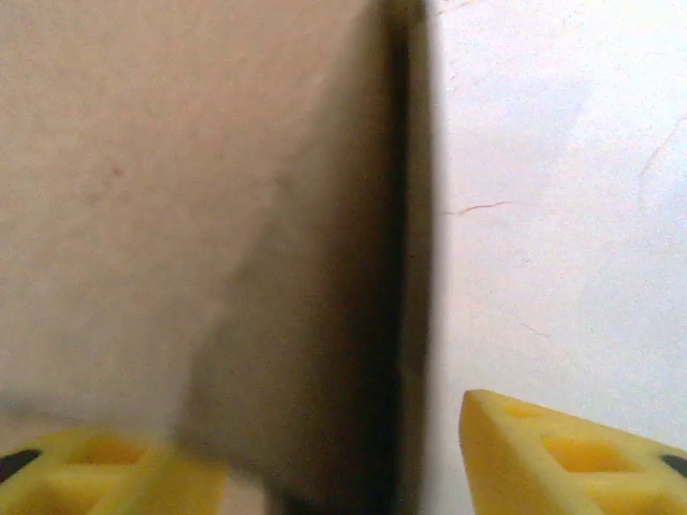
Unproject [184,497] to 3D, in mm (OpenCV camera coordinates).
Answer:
(-26, 39, 69)

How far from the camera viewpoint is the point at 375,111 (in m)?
0.258

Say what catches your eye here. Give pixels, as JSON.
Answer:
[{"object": "cardboard wall", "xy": [161, 193]}]

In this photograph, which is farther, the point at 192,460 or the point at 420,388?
the point at 420,388

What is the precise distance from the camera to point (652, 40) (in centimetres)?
25.7

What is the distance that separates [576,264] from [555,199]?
0.123ft

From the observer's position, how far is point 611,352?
0.172 metres

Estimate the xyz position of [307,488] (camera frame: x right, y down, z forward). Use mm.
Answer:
(-13, 88, 160)

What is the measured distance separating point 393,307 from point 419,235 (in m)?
0.040

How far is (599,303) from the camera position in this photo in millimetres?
183

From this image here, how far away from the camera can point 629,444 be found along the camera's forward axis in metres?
0.066

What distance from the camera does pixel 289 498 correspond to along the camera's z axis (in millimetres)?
159

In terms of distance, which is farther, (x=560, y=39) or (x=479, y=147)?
(x=560, y=39)

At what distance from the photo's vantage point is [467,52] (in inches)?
10.79

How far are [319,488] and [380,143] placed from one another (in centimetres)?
17.9

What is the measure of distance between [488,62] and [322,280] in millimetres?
181

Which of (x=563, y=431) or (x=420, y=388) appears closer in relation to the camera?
(x=563, y=431)

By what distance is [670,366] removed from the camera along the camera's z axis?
16.7cm
